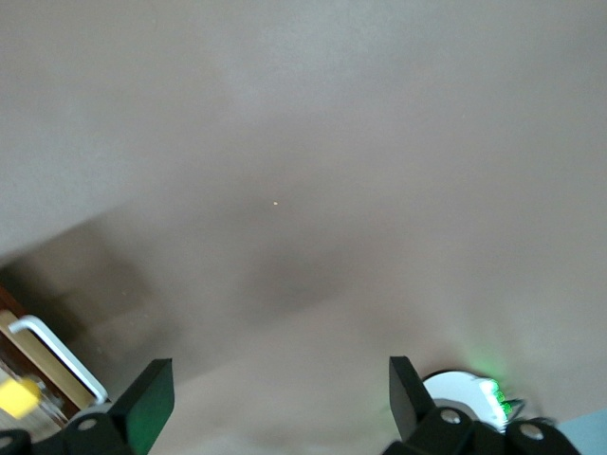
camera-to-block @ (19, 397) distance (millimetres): 492
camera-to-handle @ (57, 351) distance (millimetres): 499
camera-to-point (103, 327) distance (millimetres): 663
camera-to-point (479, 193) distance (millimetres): 582
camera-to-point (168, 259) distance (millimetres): 615
